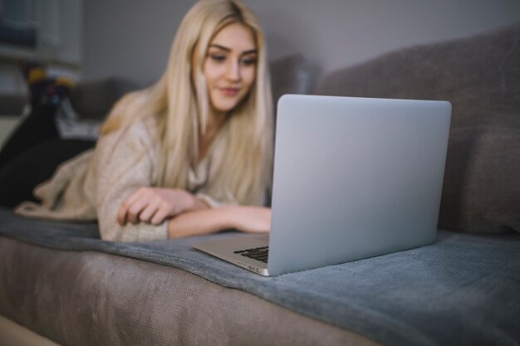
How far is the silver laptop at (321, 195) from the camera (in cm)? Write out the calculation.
Opposite edges: (197, 244), (433, 242)
True span ≈ 33.4 cm
Span in the image = √((433 − 197)² + (244 − 242)²) = 236 px
Focal length ≈ 470 px
Distance from the camera = focal length × true span / span in the image = 470 × 33.4 / 236 = 66.5 cm
